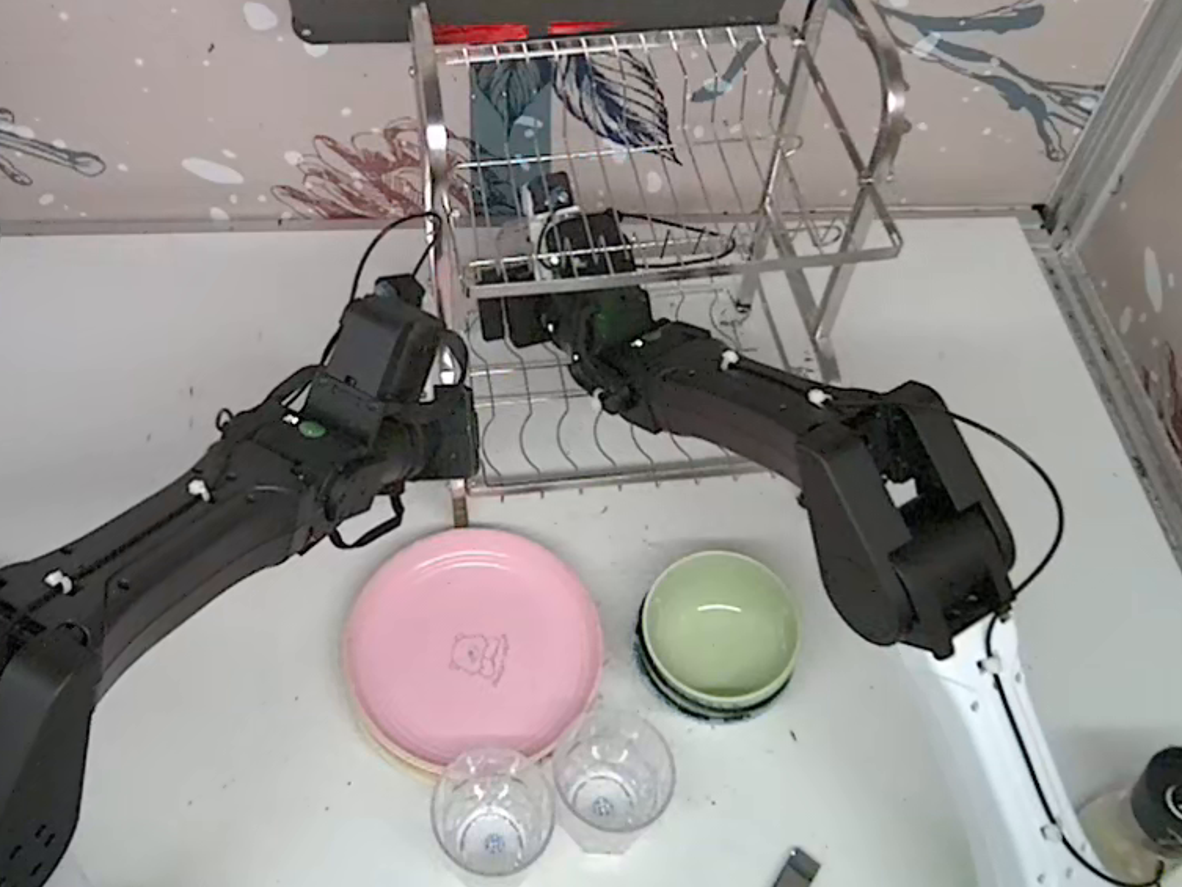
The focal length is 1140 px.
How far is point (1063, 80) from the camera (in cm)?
115.7
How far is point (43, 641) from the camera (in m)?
0.479
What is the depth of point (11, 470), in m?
1.048
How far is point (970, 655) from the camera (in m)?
0.637
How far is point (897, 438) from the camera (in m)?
0.677
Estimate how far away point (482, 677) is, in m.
0.888
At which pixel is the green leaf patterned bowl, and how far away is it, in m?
(711, 674), 0.876 m
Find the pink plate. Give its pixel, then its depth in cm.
(466, 639), 90.8 cm
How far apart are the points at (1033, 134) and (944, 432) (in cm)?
69.3
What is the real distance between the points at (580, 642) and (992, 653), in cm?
33.7
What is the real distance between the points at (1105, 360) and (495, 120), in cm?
67.4
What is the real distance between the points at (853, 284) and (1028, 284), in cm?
43.0
